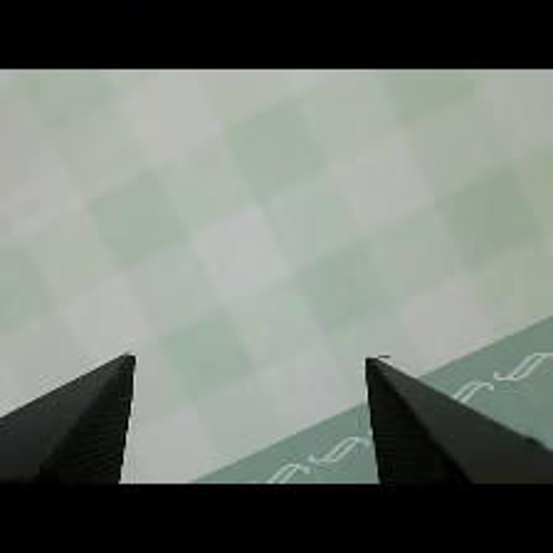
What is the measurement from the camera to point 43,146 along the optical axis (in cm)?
29.5

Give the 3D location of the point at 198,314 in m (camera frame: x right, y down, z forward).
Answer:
(-0.030, 0.015, 0.304)

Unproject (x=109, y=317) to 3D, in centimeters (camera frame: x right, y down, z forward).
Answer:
(-7.6, 1.6, 30.7)

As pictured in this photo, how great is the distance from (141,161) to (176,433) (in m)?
0.142

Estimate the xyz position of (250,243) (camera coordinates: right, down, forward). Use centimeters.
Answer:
(-0.4, -2.2, 29.7)

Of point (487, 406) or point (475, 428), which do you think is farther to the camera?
point (487, 406)

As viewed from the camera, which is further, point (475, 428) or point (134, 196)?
point (134, 196)

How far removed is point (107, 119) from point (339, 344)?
161 mm

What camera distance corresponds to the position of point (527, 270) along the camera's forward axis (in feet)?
0.960

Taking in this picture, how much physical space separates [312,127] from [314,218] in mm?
44

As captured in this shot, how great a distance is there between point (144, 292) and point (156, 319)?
1.5 cm

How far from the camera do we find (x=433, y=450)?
8.4 cm

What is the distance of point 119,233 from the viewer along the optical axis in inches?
11.81

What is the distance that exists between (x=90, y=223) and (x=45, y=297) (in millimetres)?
46

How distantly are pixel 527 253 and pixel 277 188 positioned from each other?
4.98 inches

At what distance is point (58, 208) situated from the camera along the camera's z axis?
0.983 feet

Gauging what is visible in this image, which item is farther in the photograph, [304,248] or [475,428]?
[304,248]

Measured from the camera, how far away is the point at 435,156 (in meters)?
0.286

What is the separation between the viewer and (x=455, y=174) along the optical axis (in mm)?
287

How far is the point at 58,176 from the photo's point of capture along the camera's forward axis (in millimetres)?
297

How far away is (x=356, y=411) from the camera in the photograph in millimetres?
307
